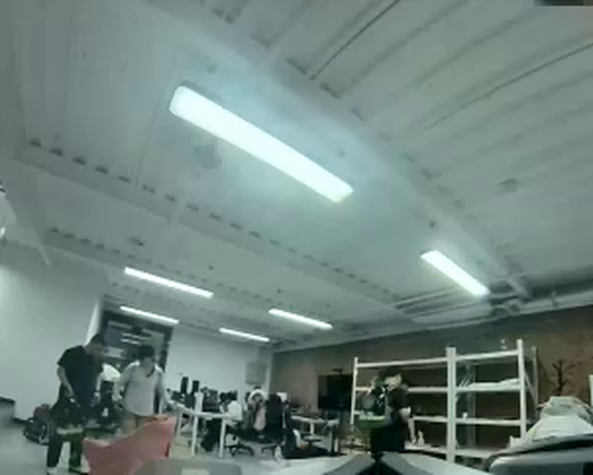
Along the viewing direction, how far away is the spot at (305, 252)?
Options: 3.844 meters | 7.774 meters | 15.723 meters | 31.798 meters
3.844 meters

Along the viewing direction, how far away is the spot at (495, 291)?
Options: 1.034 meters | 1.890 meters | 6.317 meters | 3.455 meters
3.455 meters

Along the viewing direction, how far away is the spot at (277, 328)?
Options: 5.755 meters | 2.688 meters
5.755 meters

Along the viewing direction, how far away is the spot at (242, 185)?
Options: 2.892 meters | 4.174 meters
2.892 meters

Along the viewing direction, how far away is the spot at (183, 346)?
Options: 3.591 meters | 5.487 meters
5.487 meters

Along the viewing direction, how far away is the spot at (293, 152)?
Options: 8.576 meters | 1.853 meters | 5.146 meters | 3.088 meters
1.853 meters

